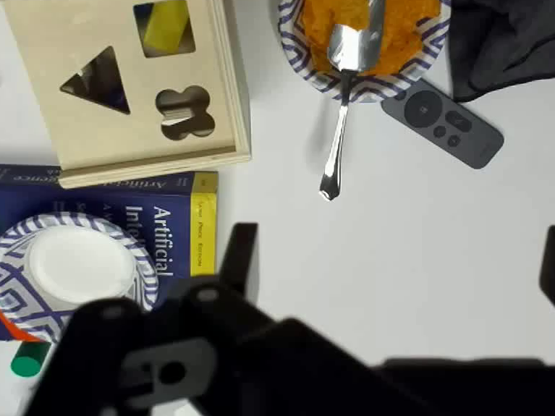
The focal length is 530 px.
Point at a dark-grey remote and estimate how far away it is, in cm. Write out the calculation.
Position in the image: (425, 110)
Edge pixels: (430, 140), (455, 103)
Size in pixels = √((455 - 430)² + (140 - 103)²) = 45 px
Physical size ≈ 4.4 cm
Depth = focal length · physical size / size in pixels = 530 · 4.4 / 45 = 51.8 cm
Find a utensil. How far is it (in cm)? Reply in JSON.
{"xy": [354, 51], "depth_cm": 47.2}
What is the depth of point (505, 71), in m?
0.52
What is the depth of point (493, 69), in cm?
48.9
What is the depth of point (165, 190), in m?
0.52
